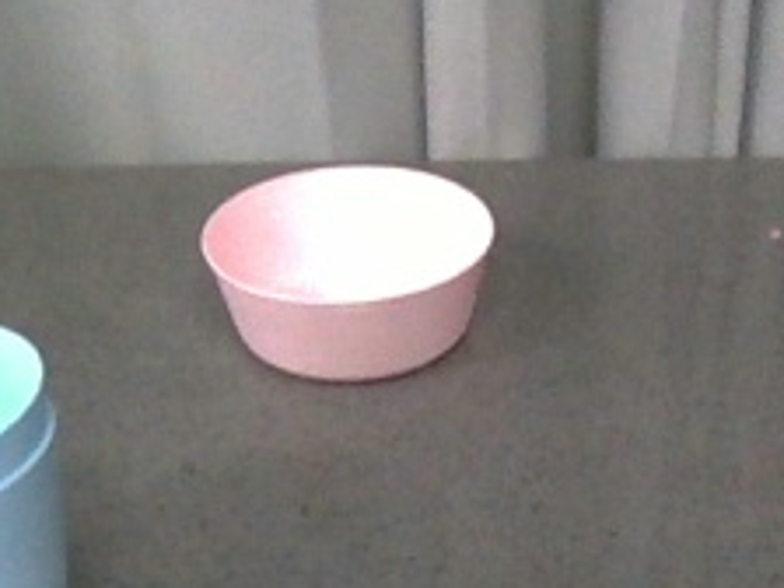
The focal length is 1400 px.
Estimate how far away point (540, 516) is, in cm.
48.9
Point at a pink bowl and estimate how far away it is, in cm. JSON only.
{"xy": [348, 271], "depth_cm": 62.9}
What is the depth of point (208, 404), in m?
0.551
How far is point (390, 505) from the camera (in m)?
0.495
